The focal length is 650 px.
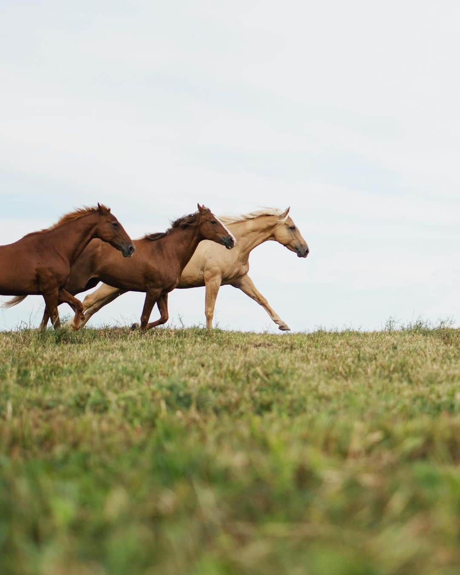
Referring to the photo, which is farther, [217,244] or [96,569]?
[217,244]

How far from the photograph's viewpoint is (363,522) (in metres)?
2.39

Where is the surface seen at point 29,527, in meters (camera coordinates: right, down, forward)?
(-0.77, 0.92, 2.48)

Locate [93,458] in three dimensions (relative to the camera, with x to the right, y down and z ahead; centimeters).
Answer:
(-69, 86, 325)

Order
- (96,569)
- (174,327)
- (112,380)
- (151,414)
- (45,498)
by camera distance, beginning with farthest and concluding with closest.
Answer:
1. (174,327)
2. (112,380)
3. (151,414)
4. (45,498)
5. (96,569)

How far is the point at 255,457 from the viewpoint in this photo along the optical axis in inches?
115

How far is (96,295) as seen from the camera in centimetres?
1377

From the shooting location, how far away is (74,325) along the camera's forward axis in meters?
11.6

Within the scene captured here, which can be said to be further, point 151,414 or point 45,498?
point 151,414

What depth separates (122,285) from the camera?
12.3 meters

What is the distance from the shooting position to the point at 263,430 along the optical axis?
349cm

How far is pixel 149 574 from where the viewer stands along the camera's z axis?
2021 millimetres

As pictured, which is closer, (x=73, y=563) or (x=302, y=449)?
(x=73, y=563)

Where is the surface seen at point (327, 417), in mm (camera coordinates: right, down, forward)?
(580, 772, 3838)

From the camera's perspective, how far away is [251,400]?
4844mm

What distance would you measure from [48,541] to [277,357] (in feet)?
16.9

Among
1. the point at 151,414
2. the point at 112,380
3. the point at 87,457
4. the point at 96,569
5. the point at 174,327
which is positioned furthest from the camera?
the point at 174,327

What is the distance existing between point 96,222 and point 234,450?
8.75 metres

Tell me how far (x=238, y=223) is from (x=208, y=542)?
1271 centimetres

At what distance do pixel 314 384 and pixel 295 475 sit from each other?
2649 mm

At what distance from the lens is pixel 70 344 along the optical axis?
977cm

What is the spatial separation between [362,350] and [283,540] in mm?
6553

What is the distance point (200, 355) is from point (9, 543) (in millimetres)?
5664
